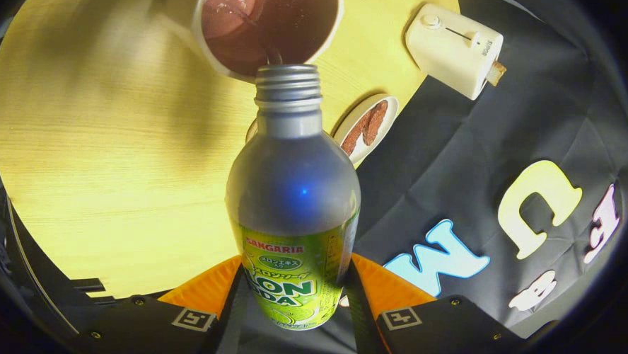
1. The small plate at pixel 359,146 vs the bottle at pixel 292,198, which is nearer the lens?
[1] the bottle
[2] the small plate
[1]
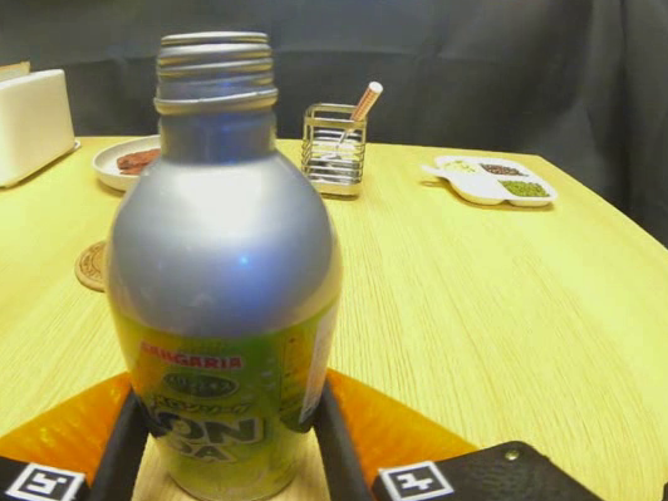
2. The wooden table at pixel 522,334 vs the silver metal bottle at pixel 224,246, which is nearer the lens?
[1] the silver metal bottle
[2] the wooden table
[1]
